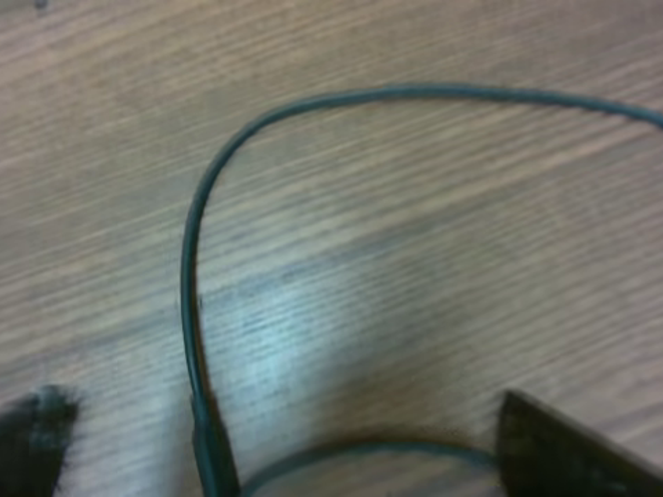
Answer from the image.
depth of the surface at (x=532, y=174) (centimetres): 17.7
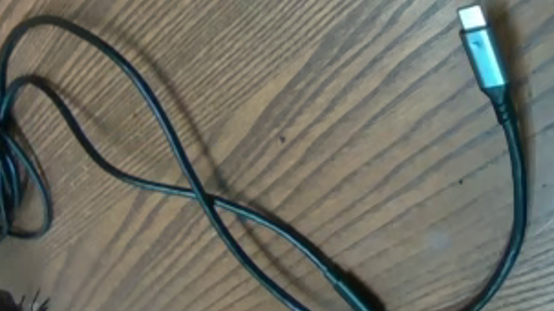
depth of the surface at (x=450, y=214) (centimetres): 23.5
